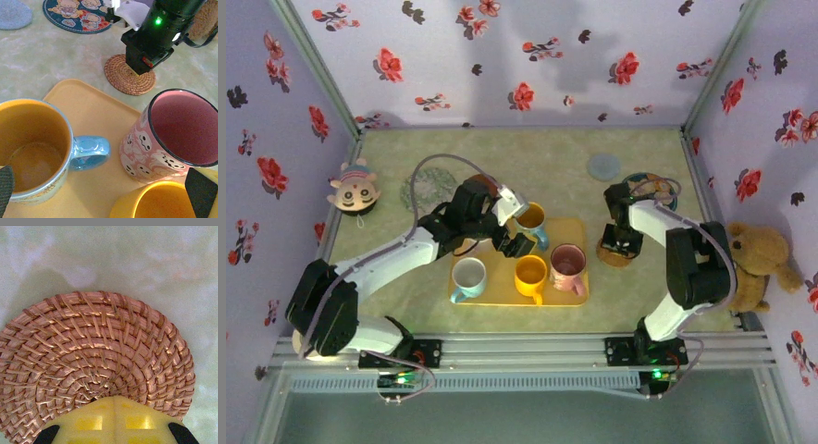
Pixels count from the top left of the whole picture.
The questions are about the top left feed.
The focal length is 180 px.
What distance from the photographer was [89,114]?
0.297m

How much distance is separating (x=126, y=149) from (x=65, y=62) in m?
0.214

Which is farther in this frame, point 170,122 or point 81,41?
point 81,41

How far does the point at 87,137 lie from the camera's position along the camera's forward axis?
16.7cm

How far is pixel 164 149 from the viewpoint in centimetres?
16.5

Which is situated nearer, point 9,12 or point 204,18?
point 9,12

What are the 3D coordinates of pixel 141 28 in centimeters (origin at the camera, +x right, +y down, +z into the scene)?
(4.8, -12.3, 27.4)

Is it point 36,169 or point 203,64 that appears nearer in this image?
point 36,169

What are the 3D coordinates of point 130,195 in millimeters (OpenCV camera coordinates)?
(22, 90, 187)

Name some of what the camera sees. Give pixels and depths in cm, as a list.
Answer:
- pink ghost-print cup (178, 131): 23.7 cm
- woven coaster (129, 75): 35.7 cm
- grey-blue coaster (6, 12): 37.5 cm
- yellow tray (87, 107): 30.3 cm
- cartoon coaster (81, 13): 43.7 cm
- plain yellow cup (151, 206): 23.5 cm

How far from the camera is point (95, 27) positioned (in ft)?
1.380

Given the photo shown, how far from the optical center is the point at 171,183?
172mm

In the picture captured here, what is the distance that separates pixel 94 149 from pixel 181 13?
0.190m

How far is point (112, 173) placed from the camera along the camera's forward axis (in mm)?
257

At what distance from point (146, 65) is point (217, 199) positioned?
23.0 cm

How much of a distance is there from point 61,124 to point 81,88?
0.521 ft

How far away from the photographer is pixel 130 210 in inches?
6.09

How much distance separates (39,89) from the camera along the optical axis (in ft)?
0.996
